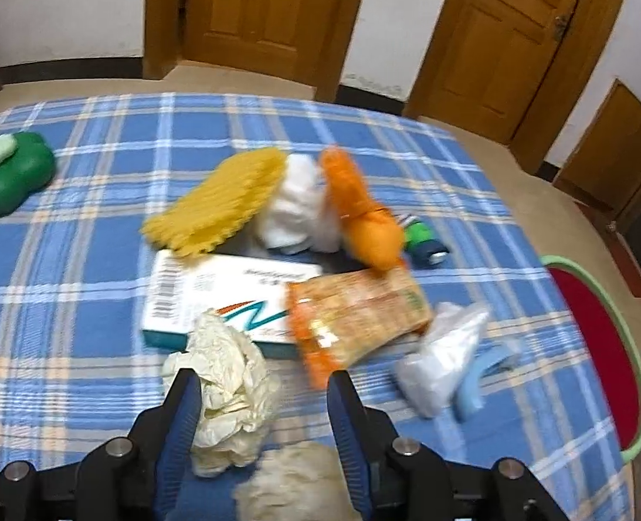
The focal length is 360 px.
Q1. What's the range from the camera to pixel x=548, y=428, in meters? Roughly is fine.
A1. 0.19 m or so.

Q2. Between the yellow ridged toy seen at x=220, y=203 and the white cloth seen at x=296, y=203, what's the distance, in meters? Roughly is fine.
A2. Just about 0.04 m.

Q3. Find the distance between the blue plaid table seen at x=9, y=338 and the camera. (Unit: meters) Roughly is fine.
A3. Its depth is about 0.14 m.

Q4. Compute the depth of the orange plush seen at x=361, y=208 in camera coordinates. (Unit: meters) Roughly is fine.
A4. That's 0.18 m.

